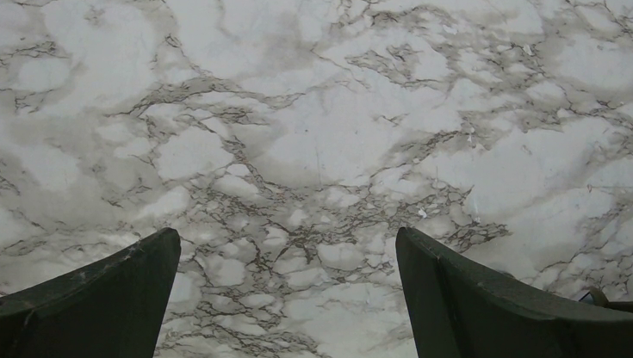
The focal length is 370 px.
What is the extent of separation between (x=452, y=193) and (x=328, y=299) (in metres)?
0.15

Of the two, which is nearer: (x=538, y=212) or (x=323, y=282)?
(x=323, y=282)

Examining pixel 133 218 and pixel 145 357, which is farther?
pixel 133 218

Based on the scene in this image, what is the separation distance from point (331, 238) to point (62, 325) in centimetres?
24.6

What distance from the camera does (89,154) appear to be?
0.911ft

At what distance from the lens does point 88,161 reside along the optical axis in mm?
277

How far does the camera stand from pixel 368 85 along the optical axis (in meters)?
0.34

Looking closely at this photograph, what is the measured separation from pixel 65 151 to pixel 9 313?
0.25m

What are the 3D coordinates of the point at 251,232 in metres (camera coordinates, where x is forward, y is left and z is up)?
(0.297, 0.052, -0.043)

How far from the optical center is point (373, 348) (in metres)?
0.31

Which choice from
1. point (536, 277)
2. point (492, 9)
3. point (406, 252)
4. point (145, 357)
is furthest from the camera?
point (492, 9)

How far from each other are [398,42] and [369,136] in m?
0.10

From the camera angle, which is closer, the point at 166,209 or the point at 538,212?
the point at 166,209

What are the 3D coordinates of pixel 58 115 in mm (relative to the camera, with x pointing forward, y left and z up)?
(276, 196, 48)

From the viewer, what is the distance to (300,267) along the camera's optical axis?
302 mm

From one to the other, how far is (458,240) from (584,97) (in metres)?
0.21

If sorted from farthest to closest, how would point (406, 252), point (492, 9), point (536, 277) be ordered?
1. point (492, 9)
2. point (536, 277)
3. point (406, 252)

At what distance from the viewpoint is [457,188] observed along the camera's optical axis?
1.125 feet

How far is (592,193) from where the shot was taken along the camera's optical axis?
375 millimetres

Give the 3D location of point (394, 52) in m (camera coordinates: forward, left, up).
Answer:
(0.346, -0.071, 0.116)

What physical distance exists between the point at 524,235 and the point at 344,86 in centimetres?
21.9

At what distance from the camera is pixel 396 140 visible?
335 mm

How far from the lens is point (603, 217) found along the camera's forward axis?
0.37 meters
